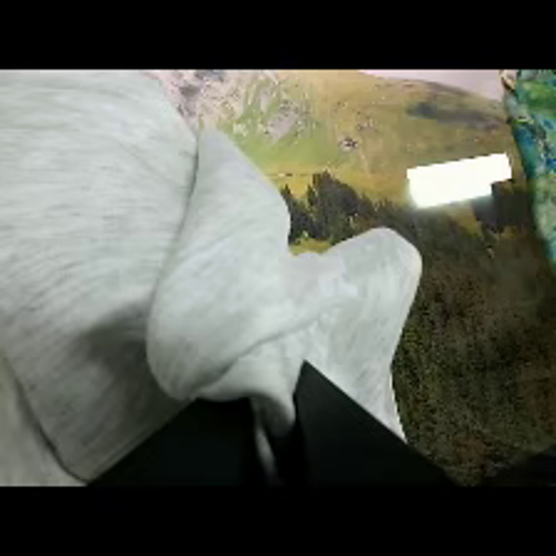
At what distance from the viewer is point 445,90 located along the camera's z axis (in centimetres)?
71.4

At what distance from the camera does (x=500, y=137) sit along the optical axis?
72.2 cm

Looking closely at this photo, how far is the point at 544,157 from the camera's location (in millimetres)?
741

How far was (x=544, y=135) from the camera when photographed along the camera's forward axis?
0.755 meters
